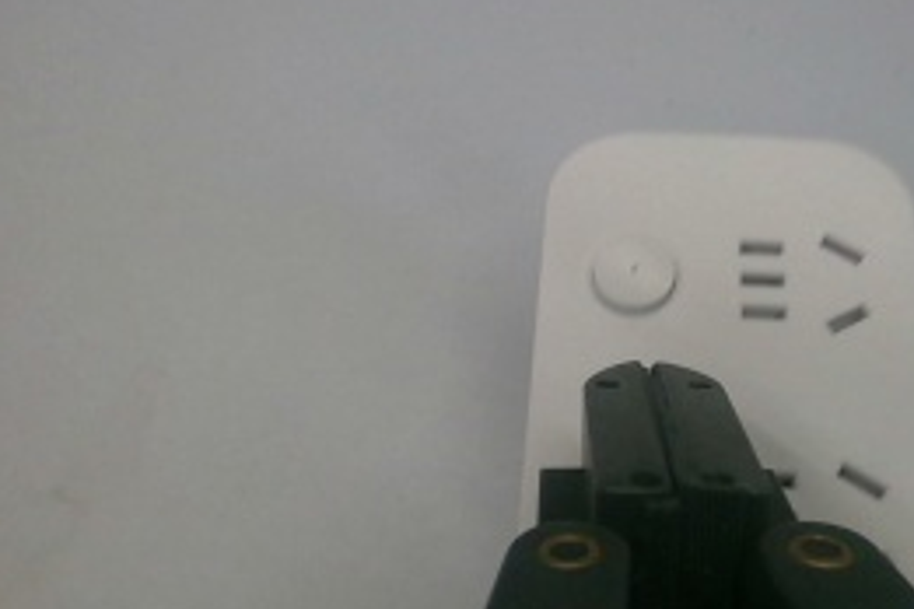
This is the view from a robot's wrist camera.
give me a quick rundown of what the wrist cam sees A white power strip with rounded corners lies on a plain pale grey surface, with a round button and several dark socket slots on top. The dark gripper comes in from the bottom and blocks part of the strip. The rest of the surface looks empty, and the image is a bit blurry.
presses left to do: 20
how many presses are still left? There are 20 presses left to do.
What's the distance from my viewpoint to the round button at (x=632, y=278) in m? 0.128
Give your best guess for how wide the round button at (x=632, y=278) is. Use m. 0.013
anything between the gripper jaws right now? No, the jaws look closed with nothing visible held between them.
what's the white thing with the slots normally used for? It's normally used for plugging in electrical devices to give them power.
